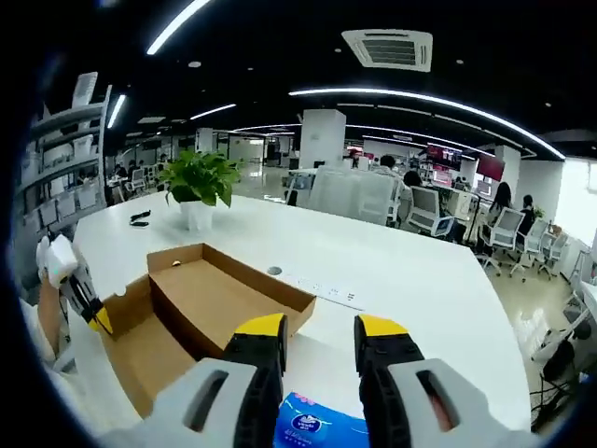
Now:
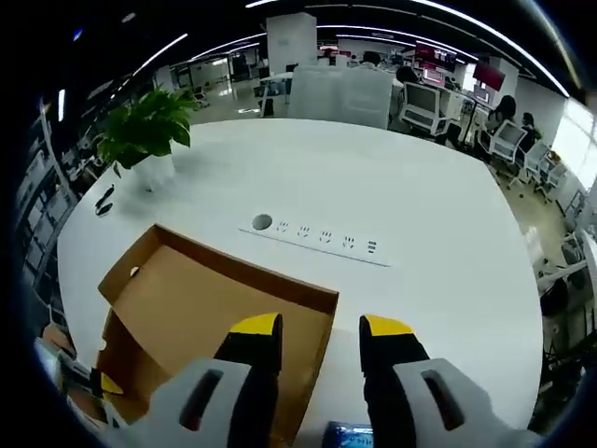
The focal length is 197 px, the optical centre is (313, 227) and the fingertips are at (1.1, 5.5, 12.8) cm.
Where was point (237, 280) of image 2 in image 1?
[257, 290]
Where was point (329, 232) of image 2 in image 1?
[321, 284]
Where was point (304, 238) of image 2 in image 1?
[302, 285]
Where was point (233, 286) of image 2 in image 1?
[253, 293]
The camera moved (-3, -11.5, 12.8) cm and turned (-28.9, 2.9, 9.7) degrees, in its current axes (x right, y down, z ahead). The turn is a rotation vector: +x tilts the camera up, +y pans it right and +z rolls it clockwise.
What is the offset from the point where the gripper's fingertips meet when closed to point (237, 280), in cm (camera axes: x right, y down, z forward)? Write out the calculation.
Match in image 1: (257, 290)
Lens distortion: small
Without the rotation = (257, 290) rotated by (28.9, -2.9, -9.7) degrees = (251, 198)
Shift in y = 198 − 280 = -82 px
Pixels from centre = 198 − 227 = -29 px
Depth = (focal length × move down − pixels from centre × move ahead) ÷ shift = (197 × (-11.5) − (-29) × 12.8) ÷ (-82) = (-2265.5 − (-371.2)) ÷ (-82) = -1894.3 ÷ (-82) = 23.1 cm
Right of the camera ≈ -9.8 cm
Down from the camera ≈ 6.9 cm
Offset = (right, down, depth) − fingertips = (-9.8, 6.9, 23.1) − (1.1, 5.5, 12.8) = (-10.9, 1.4, 10.3) cm
Would closing now pinch that exact spot? no
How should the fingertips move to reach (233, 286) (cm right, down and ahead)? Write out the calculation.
Match in image 1: (253, 293)
Lens distortion: small
Without the rotation = (253, 293) rotated by (28.9, -2.9, -9.7) degrees = (248, 201)
Shift in y = 201 − 286 = -85 px
Pixels from centre = 201 − 227 = -26 px
Depth = (focal length × move down − pixels from centre × move ahead) ÷ shift = (197 × (-11.5) − (-26) × 12.8) ÷ (-85) = (-2265.5 − (-332.8)) ÷ (-85) = -1932.7 ÷ (-85) = 22.7 cm
Right of the camera ≈ -10.2 cm
Down from the camera ≈ 7.5 cm
Offset = (right, down, depth) − fingertips = (-10.2, 7.5, 22.7) − (1.1, 5.5, 12.8) = (-11.3, 2.0, 9.9) cm
Would closing now pinch that exact spot? no
